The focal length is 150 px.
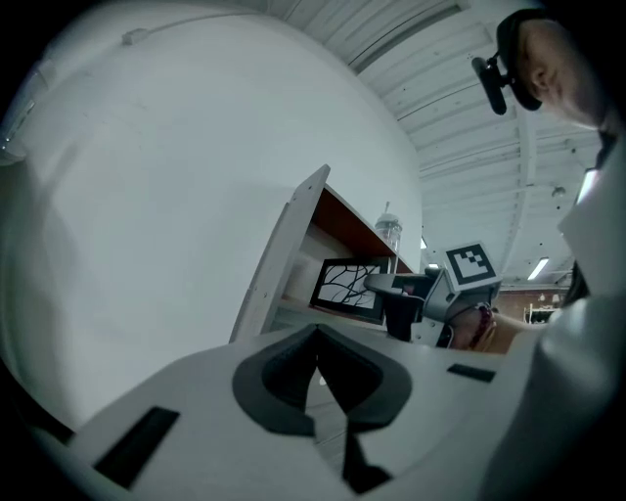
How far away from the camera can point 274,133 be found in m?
0.346

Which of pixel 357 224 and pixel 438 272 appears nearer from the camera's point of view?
pixel 438 272

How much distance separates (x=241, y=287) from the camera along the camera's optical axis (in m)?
0.286

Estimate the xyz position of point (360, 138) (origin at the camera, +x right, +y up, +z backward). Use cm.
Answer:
(23.2, 54.6, -59.2)

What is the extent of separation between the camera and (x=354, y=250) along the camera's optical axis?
0.478 metres

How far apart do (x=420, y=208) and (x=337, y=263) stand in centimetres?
112.9

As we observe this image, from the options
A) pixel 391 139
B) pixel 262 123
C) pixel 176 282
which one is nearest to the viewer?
pixel 176 282

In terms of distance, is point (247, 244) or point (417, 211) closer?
point (247, 244)

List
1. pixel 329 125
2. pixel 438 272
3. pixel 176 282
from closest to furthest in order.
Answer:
pixel 438 272
pixel 176 282
pixel 329 125

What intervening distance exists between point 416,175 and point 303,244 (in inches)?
53.72

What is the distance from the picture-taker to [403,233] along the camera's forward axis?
75.4 cm

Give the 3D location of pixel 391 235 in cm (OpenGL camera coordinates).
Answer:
(25.2, 5.1, -43.6)

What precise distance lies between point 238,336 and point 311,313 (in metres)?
0.159

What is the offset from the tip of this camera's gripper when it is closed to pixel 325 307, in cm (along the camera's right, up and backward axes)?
(1.9, -6.4, -18.5)

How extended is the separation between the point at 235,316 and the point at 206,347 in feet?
0.303

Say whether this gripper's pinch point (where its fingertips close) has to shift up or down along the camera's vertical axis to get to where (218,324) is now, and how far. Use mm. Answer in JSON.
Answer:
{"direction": "down", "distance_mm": 95}

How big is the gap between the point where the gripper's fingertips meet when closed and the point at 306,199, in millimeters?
208

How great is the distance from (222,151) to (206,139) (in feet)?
0.167

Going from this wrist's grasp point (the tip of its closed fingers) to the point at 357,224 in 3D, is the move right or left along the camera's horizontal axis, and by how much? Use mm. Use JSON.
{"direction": "right", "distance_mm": 96}

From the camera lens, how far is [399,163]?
2.813ft

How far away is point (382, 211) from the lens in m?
0.630

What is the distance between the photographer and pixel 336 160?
0.480 meters

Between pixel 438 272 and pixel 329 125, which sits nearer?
pixel 438 272

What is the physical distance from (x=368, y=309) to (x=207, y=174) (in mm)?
412

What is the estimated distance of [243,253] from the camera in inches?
11.60

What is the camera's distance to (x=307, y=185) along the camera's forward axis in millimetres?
293

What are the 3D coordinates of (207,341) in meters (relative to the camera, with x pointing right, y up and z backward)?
(-0.212, -0.185, -0.235)
